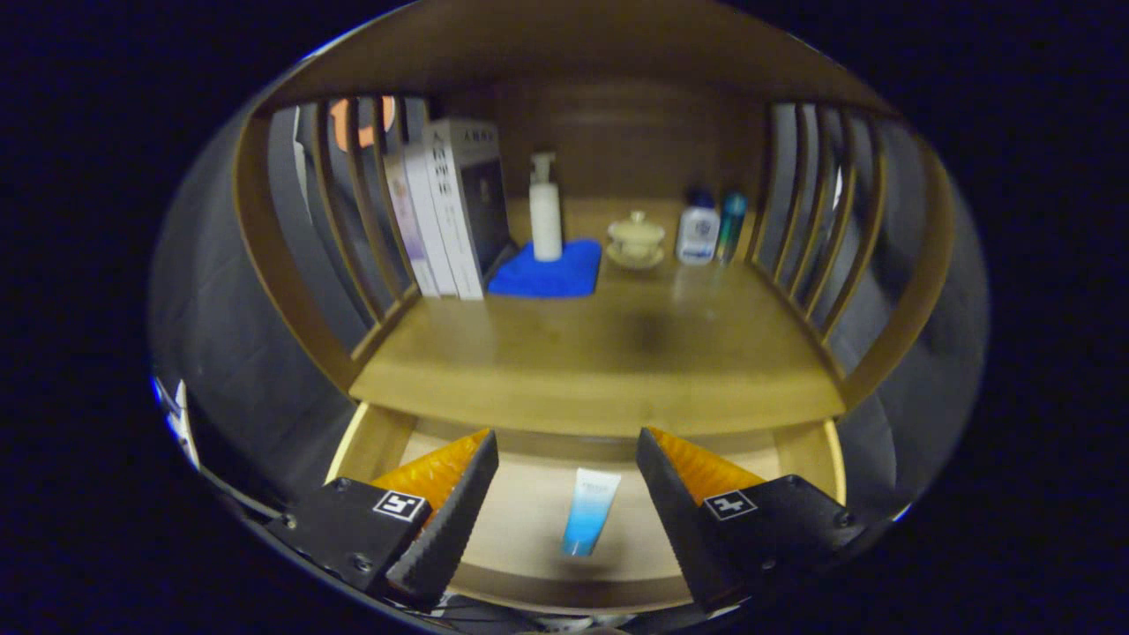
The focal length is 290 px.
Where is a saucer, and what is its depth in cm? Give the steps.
Pixel: (637, 263)
Edges: (607, 254), (661, 260)
Apparent size = √((661 − 607)² + (260 − 254)²) = 54 px
Actual size ≈ 7.9 cm
Depth = focal length × actual size / apparent size = 290 × 7.9 / 54 = 42.4 cm
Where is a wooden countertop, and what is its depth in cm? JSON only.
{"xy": [600, 362], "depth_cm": 25.8}
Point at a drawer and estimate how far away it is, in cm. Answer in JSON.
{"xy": [370, 441], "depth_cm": 21.9}
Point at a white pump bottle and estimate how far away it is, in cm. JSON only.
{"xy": [545, 207], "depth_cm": 36.7}
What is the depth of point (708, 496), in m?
0.074
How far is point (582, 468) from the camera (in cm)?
26.6
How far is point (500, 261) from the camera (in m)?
0.395
